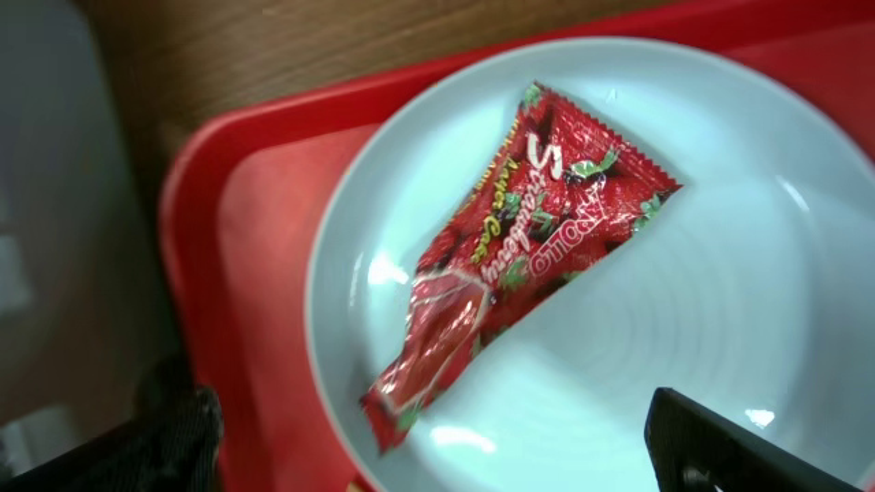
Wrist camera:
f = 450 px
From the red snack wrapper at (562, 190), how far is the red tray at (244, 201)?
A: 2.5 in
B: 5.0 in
B
